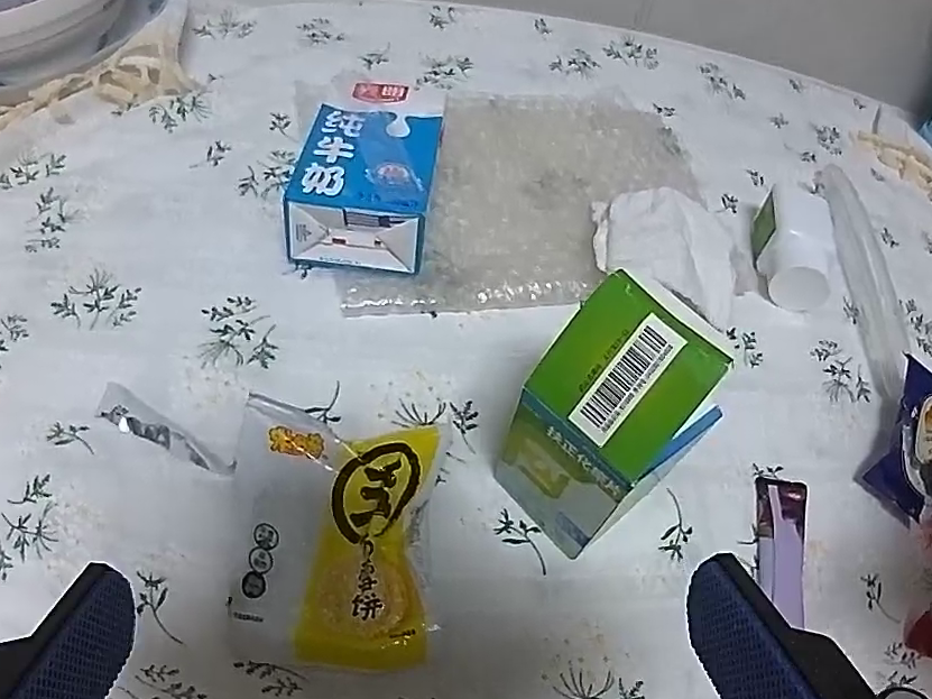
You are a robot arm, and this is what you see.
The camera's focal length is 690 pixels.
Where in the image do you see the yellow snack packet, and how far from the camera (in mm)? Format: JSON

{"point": [365, 544], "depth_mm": 251}

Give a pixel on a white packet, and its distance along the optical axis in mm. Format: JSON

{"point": [264, 533], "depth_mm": 251}

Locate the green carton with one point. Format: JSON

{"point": [611, 410]}

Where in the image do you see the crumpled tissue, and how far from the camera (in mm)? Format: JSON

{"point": [662, 236], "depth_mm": 324}

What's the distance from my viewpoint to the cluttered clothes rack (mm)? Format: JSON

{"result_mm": null}

